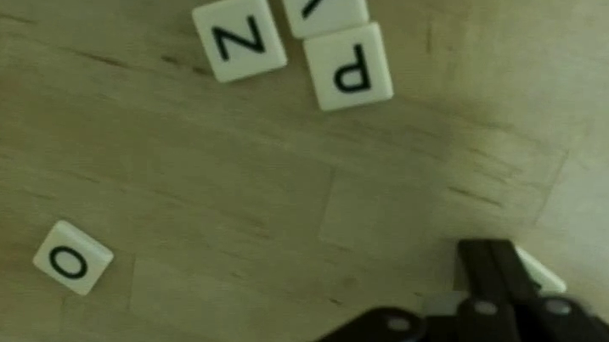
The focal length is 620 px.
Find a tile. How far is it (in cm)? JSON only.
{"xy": [234, 22], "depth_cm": 14.9}
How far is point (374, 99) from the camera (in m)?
0.154
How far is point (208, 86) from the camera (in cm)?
16.2
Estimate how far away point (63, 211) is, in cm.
18.4
